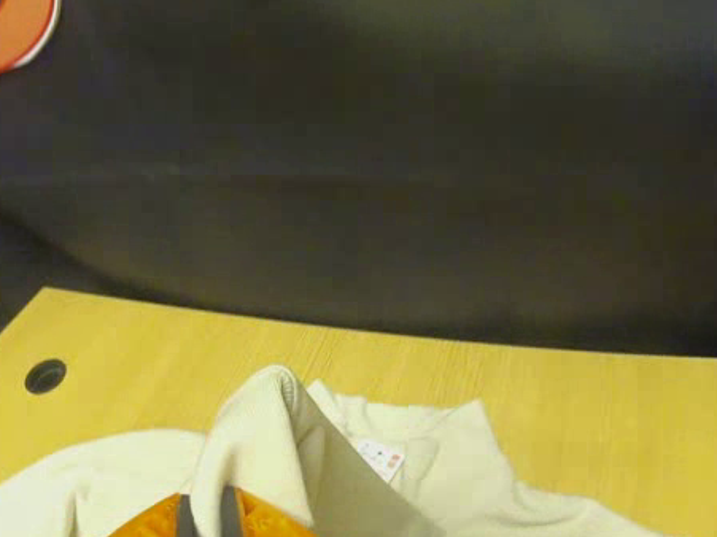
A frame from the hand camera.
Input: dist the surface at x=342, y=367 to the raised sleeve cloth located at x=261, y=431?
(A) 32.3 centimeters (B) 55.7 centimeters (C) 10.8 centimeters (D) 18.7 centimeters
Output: (A)
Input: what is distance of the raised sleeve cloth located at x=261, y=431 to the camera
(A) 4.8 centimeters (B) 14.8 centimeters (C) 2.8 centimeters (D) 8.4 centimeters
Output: (B)
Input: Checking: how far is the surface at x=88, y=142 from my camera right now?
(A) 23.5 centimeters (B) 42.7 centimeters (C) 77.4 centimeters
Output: (B)
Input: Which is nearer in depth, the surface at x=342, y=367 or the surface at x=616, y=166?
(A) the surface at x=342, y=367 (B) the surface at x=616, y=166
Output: (B)
